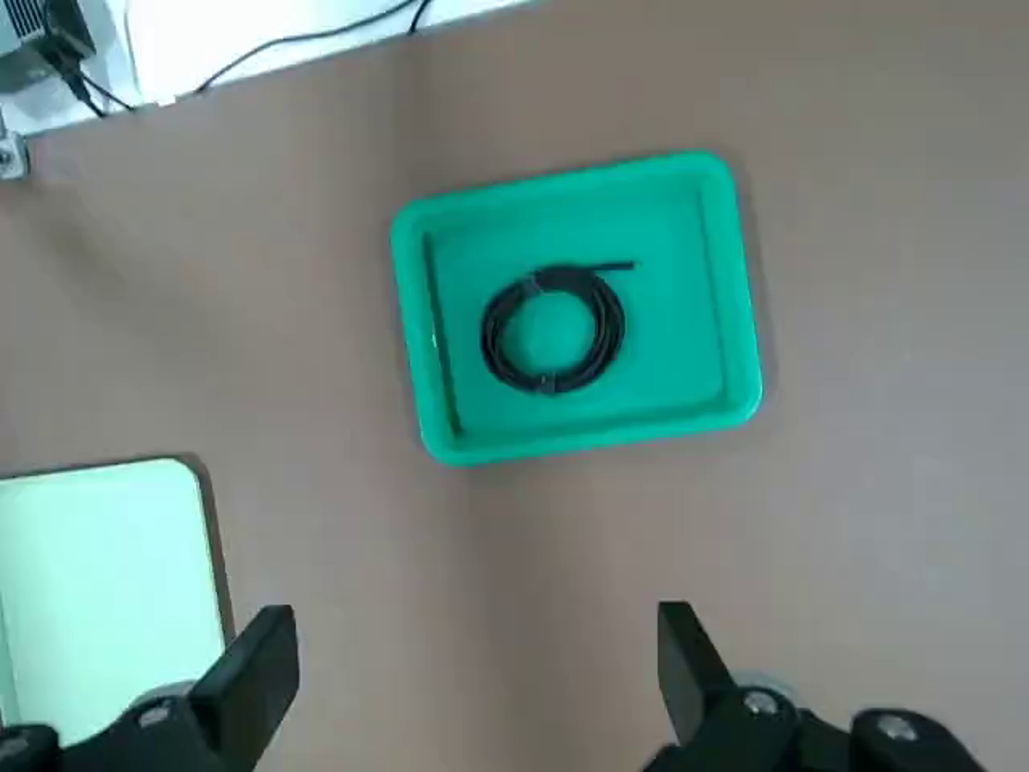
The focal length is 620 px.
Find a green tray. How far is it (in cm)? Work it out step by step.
Position in the image: (684, 377)
Opposite edges: (404, 334), (746, 284)
Size in pixels = √((746 − 404)² + (334 − 284)²) = 346 px
Actual size ≈ 33.7 cm
Distance = focal length × actual size / size in pixels = 620 × 33.7 / 346 = 60.4 cm
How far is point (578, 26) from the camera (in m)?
0.617
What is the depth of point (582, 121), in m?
0.620
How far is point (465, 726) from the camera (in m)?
0.658
